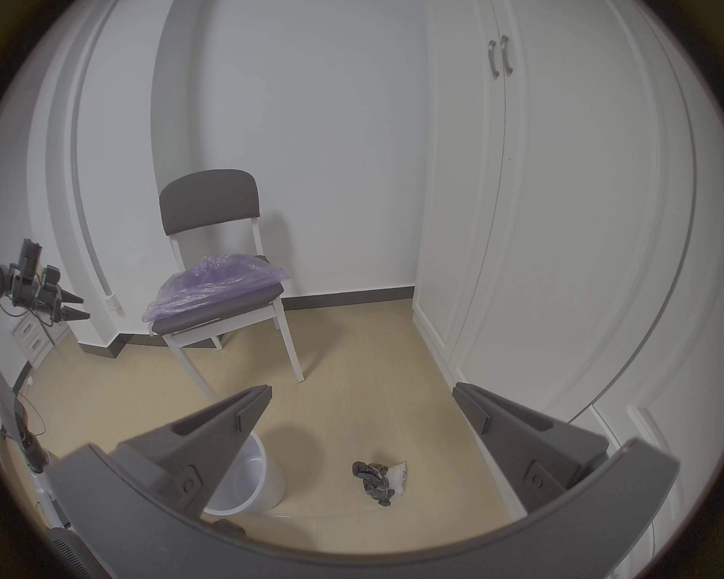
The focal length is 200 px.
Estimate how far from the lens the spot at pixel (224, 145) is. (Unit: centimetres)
roughly 65.7 centimetres
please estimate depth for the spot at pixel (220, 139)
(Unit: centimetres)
roughly 63.8 centimetres
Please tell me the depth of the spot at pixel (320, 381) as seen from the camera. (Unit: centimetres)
roughly 74.4 centimetres
